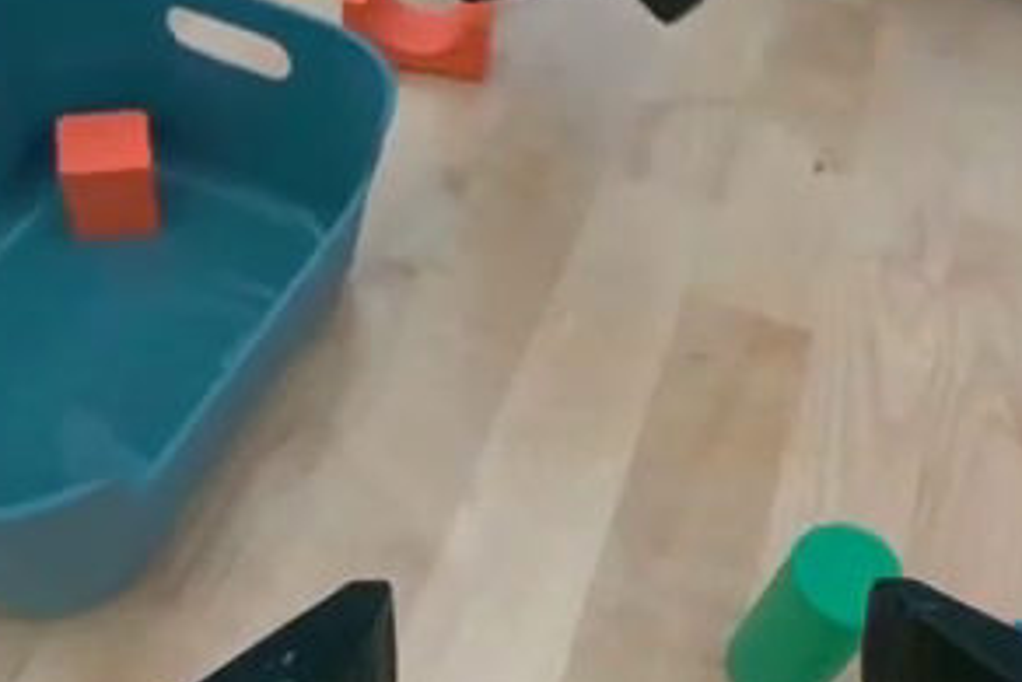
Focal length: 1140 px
How wide is the red block at pixel <103, 141> from the gripper's point of view (cm)? Number only. 3.0
I want to know how far the green cylinder at pixel <796, 641> is from the red block at pixel <103, 141>. Measure in cm. Number only. 27.7
Report the longest visible dimension of the red block at pixel <103, 141>. Measure in cm. Number only. 4.2
Which is farther from the spot the photo was taken from, the red block at pixel <103, 141> or the green cylinder at pixel <796, 641>? red block
